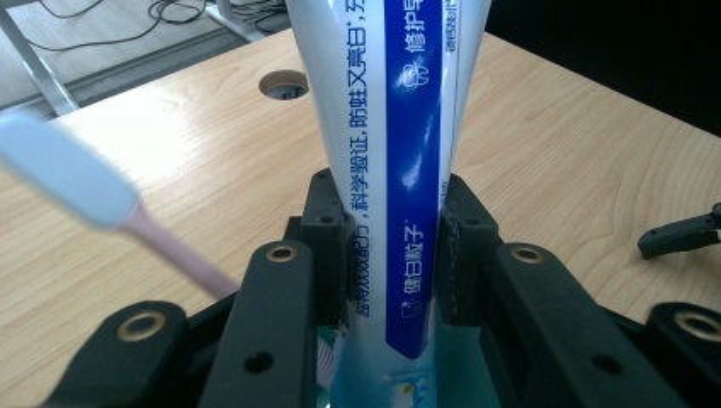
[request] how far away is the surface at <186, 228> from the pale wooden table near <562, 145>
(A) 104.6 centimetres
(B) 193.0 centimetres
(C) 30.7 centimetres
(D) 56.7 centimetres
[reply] (C) 30.7 centimetres
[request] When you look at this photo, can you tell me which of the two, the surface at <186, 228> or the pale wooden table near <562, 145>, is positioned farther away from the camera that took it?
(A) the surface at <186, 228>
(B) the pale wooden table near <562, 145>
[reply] (B) the pale wooden table near <562, 145>
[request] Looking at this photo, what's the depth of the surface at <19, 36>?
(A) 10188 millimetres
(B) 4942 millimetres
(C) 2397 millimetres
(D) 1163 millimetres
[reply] (D) 1163 millimetres
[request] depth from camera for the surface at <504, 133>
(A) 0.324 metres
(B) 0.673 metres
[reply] (A) 0.324 metres
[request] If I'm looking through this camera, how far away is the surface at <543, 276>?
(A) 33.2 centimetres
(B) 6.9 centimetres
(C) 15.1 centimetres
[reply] (B) 6.9 centimetres
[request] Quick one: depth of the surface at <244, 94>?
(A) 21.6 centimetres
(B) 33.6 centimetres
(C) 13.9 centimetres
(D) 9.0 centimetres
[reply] (B) 33.6 centimetres
